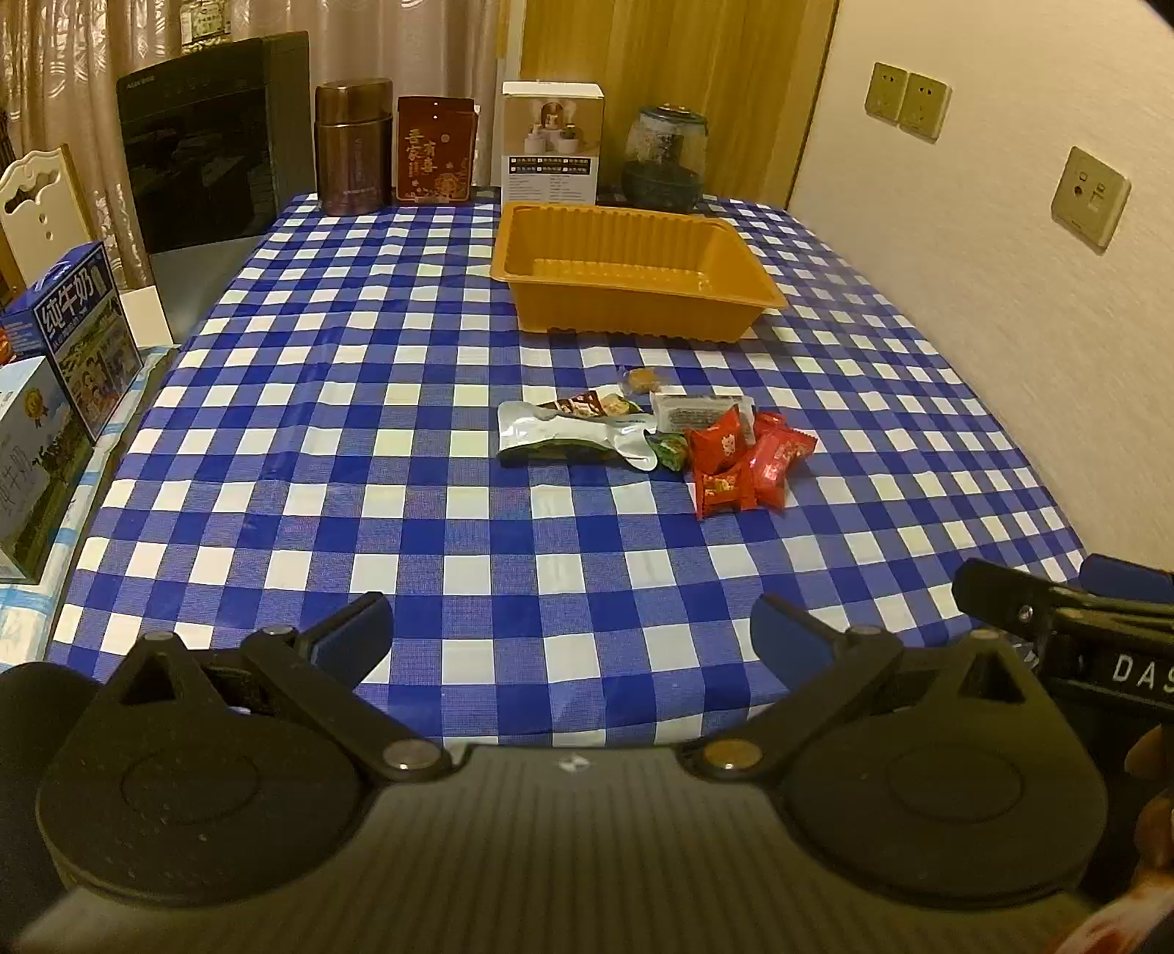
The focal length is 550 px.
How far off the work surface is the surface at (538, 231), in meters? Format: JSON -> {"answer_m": 0.029}
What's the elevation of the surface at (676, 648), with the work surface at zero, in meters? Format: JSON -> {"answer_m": 0.000}
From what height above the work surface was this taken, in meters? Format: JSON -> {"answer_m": 0.275}
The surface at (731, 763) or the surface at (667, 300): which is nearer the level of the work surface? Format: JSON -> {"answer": "surface at (667, 300)"}
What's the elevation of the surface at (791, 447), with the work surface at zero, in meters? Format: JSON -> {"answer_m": 0.033}
